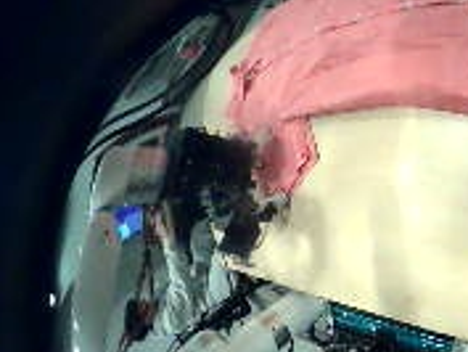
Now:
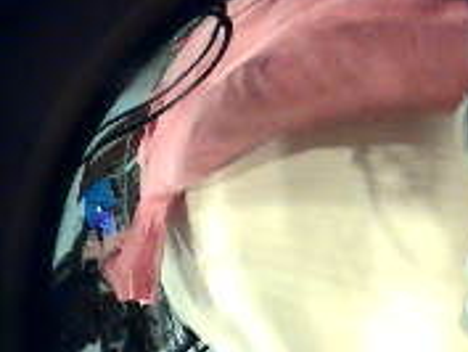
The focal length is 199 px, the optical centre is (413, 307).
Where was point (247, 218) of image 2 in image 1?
[366, 141]
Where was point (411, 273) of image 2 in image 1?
[434, 149]
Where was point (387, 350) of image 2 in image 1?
[426, 185]
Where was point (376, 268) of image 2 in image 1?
[423, 149]
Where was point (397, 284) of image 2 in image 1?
[430, 153]
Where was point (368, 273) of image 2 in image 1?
[420, 152]
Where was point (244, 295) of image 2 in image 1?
[347, 183]
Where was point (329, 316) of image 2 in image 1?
[401, 175]
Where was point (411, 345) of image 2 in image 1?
[435, 178]
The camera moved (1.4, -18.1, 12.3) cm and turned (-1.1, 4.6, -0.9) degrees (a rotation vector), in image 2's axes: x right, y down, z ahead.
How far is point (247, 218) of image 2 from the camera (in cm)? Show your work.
Same point in image 1: (366, 141)
Lens distortion: too large to triangulate
Estimated depth ≈ 8.2 cm
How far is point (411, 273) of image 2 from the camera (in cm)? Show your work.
Same point in image 1: (434, 149)
Lens distortion: too large to triangulate
Estimated depth ≈ 7.4 cm
